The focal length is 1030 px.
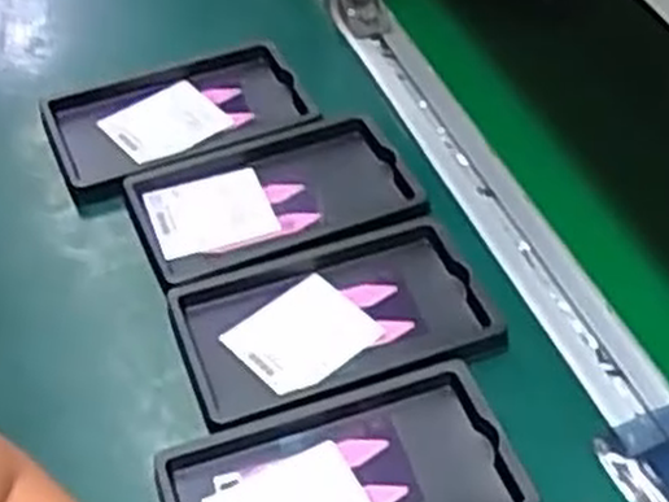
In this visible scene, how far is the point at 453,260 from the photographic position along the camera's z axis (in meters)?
0.560

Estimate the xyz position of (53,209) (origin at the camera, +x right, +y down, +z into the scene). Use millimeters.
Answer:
(-165, -24, 610)

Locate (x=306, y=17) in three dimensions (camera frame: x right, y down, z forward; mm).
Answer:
(-20, -168, 744)

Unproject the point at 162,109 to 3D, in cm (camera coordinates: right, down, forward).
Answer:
(-10.9, -9.0, 65.8)

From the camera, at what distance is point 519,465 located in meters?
0.477

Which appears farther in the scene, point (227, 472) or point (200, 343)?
point (200, 343)

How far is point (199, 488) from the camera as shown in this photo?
0.480 meters

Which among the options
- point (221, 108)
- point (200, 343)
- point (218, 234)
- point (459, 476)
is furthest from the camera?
point (221, 108)

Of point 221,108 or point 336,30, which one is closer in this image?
point 221,108

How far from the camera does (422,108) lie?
2.231 ft

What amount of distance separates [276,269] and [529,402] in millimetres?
154

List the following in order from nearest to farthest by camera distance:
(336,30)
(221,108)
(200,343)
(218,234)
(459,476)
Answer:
(459,476)
(200,343)
(218,234)
(221,108)
(336,30)

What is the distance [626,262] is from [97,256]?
0.322 meters

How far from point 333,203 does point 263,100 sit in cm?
10.7

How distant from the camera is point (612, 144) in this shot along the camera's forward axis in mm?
905

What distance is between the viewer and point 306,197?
0.607 metres

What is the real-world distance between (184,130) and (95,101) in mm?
58

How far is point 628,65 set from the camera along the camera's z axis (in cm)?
83.8

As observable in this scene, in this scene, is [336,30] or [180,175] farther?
[336,30]

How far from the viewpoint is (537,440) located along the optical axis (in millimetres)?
499

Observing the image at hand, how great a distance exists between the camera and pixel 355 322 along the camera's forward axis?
55.0cm

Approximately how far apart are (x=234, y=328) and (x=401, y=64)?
0.257 m

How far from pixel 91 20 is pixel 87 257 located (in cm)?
28.0
